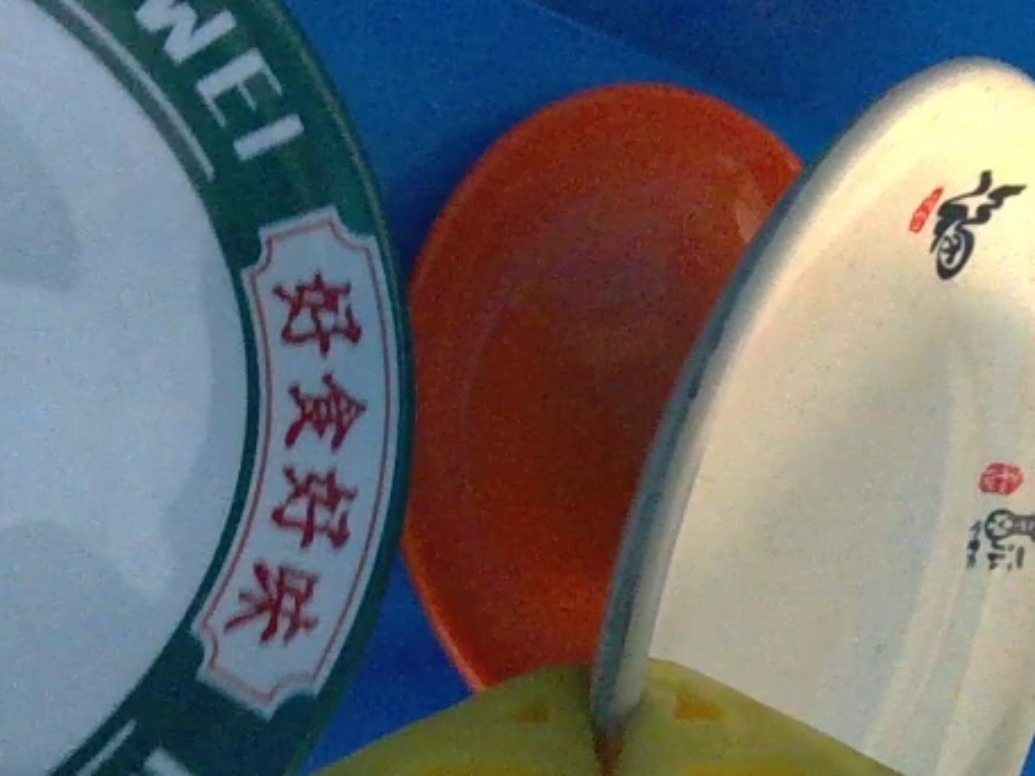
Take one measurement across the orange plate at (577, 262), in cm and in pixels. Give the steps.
True size ≈ 12.1 cm
Opposite edges: (434, 624), (662, 87)
Apparent size = sqrt((662 - 434)^2 + (624 - 87)^2) = 583 px
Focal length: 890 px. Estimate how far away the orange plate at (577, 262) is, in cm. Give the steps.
Depth = focal length * true size / apparent size = 890 * 12.1 / 583 = 18.5 cm
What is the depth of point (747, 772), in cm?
7.0
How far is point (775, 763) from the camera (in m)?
0.070
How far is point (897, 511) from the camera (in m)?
0.155
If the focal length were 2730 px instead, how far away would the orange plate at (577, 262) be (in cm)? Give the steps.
Depth = focal length * true size / apparent size = 2730 * 12.1 / 583 = 56.7 cm
